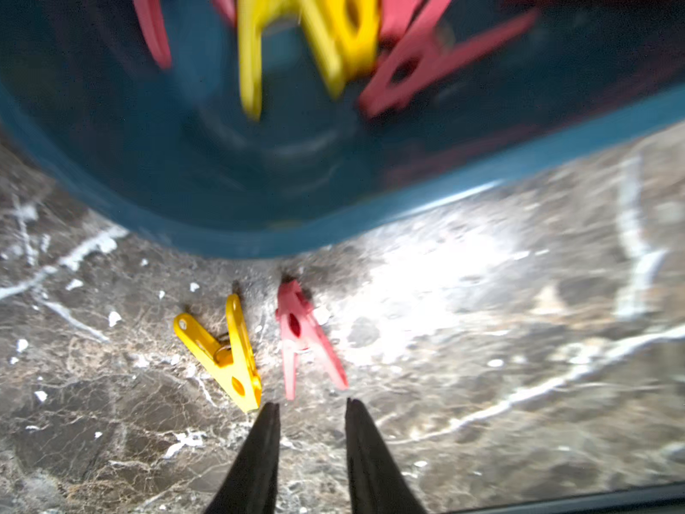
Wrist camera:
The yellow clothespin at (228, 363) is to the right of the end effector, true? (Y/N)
N.
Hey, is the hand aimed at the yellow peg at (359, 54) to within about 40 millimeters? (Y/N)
N.
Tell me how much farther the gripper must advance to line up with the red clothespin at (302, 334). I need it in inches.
Approx. 1.4 inches.
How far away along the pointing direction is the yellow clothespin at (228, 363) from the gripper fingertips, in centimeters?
3.6 centimeters ahead.
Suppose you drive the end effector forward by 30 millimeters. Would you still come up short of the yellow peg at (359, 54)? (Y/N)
Y.
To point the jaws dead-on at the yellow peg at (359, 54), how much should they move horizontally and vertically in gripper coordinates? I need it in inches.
Go 0.6 inches to the right and 3.9 inches up.
